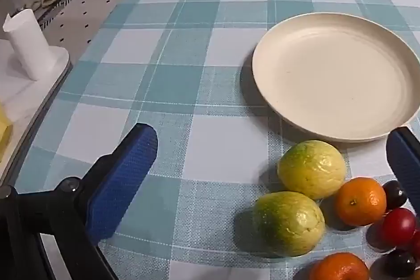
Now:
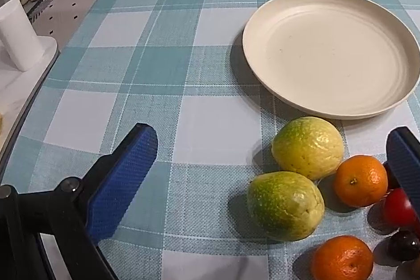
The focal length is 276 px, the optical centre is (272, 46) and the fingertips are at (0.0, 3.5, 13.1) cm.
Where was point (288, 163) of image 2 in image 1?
[292, 184]
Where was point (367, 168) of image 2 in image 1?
[367, 190]
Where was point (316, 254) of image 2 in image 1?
[315, 269]
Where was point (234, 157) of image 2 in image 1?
[241, 176]
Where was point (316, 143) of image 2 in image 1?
[319, 166]
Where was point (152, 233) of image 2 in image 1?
[161, 244]
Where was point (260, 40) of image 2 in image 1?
[269, 62]
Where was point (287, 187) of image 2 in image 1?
[290, 206]
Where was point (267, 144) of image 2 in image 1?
[273, 164]
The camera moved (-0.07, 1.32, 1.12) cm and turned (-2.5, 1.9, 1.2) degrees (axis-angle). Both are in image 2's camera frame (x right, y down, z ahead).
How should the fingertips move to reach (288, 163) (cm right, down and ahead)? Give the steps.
In image 1: (292, 184)
Lens distortion: too large to triangulate
Depth ≈ 20.3 cm
Right of the camera ≈ 1.3 cm
Down from the camera ≈ 9.2 cm
Offset = (right, down, depth) - fingertips = (1.3, 9.2, 20.3) - (0.0, 3.5, 13.1) = (1.3, 5.7, 7.2) cm
Would closing now pinch that exact spot? no
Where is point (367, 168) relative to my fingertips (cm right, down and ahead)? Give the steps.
In image 1: (367, 190)
Lens distortion: too large to triangulate
Depth ≈ 19.1 cm
Right of the camera ≈ 7.5 cm
Down from the camera ≈ 9.5 cm
Offset = (right, down, depth) - fingertips = (7.5, 9.5, 19.1) - (0.0, 3.5, 13.1) = (7.5, 6.0, 6.0) cm
Would closing now pinch that exact spot? no
